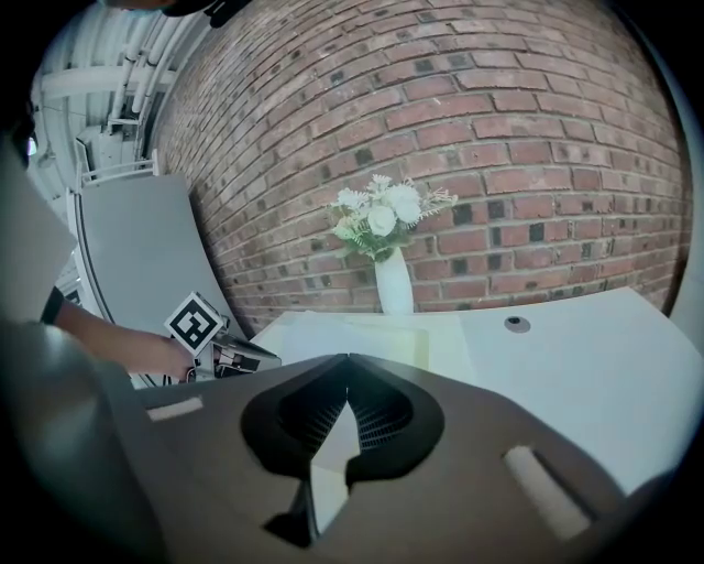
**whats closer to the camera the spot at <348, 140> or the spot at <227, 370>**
The spot at <227, 370>

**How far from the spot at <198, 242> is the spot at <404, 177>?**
Approx. 87.3 centimeters

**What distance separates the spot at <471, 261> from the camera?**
Approx. 33.4 centimeters

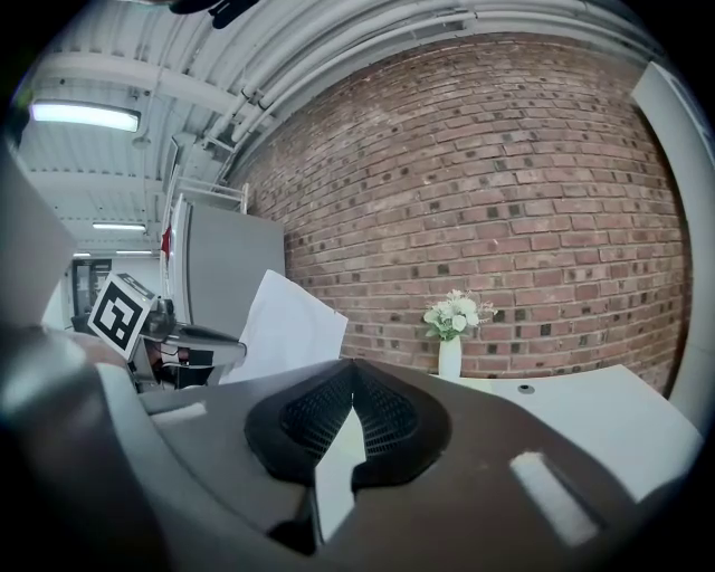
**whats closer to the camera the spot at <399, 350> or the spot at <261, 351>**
The spot at <261, 351>

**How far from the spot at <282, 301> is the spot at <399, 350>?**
Approx. 55.6 centimeters

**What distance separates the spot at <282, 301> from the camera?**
Approx. 25.8 centimeters

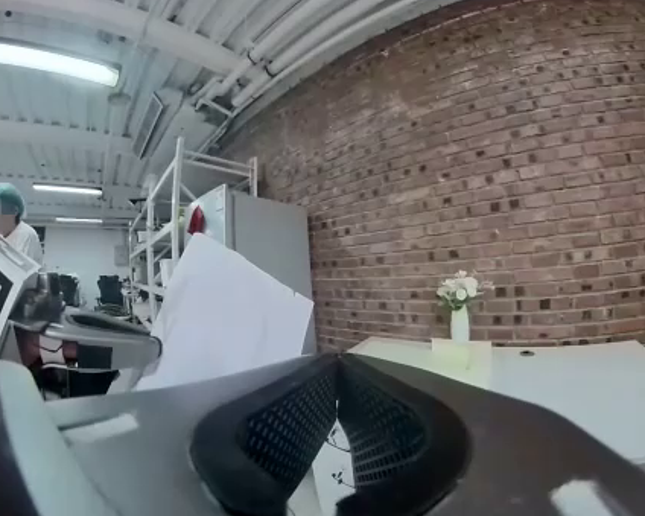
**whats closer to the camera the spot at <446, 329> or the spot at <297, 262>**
The spot at <446, 329>

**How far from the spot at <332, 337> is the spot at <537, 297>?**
Approx. 107.6 centimeters

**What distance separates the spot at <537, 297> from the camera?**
Approx. 68.1 centimeters

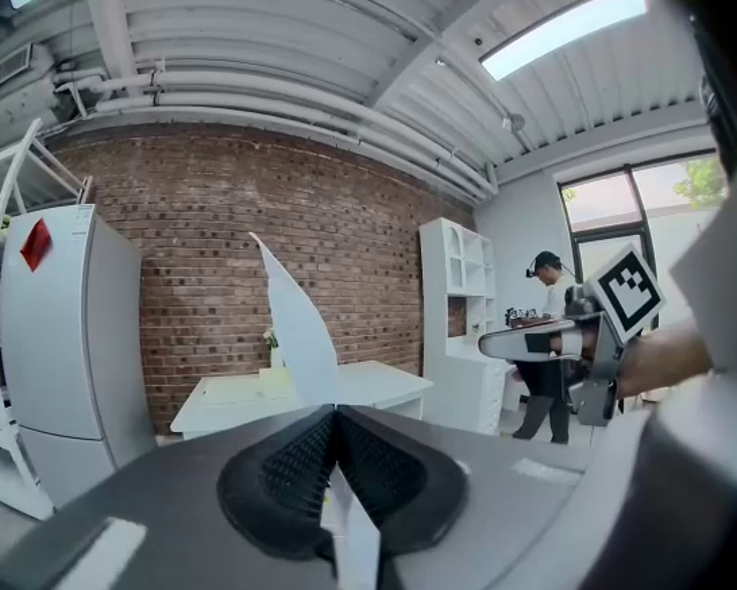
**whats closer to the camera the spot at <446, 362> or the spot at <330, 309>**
The spot at <330, 309>

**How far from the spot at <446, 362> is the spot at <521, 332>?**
Approx. 162.6 centimeters

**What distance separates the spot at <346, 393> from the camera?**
Approx. 92.0 centimeters

